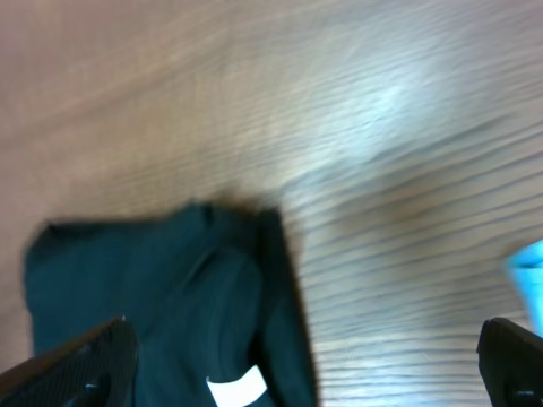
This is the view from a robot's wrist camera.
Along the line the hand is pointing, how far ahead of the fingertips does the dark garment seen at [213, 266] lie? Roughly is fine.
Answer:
roughly 5in
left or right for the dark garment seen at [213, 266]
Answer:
left
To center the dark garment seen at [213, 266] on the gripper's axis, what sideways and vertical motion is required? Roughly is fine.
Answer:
left: 2in, then down: 2in
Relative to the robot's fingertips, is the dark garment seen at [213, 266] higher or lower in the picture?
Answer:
higher
